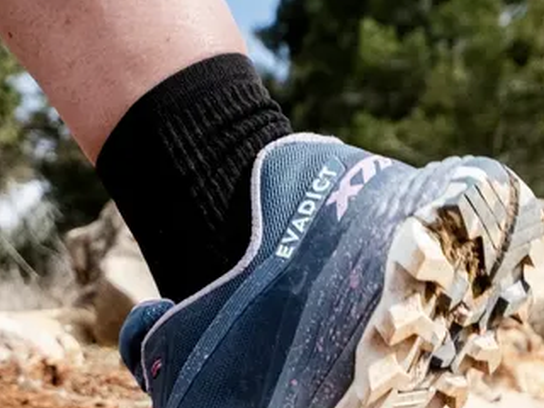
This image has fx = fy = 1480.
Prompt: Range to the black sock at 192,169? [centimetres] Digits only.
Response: 63.5

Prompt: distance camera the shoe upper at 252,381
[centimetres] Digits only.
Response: 62.3

